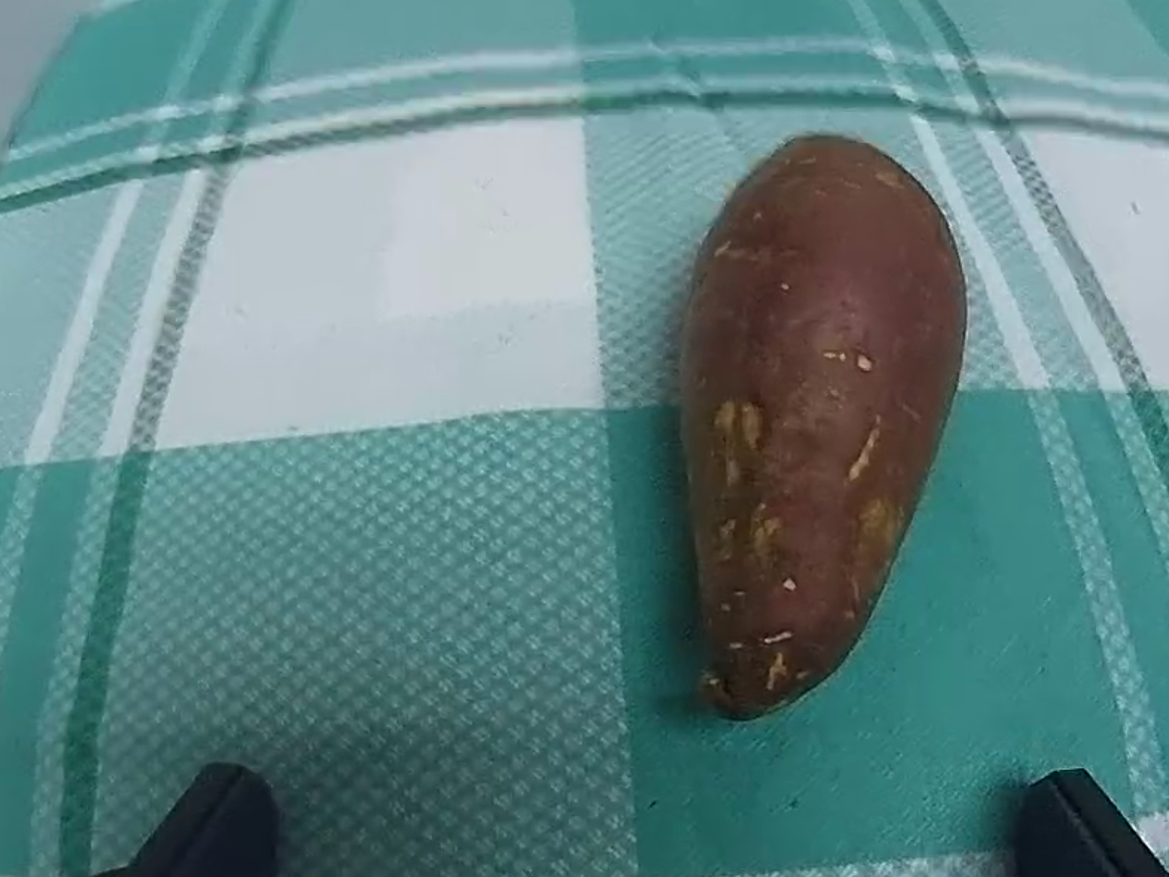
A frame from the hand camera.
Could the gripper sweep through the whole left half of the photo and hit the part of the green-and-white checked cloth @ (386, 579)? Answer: yes
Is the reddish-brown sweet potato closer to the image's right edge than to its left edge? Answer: yes
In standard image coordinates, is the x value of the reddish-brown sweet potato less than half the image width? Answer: no
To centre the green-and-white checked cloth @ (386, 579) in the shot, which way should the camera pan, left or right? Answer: left
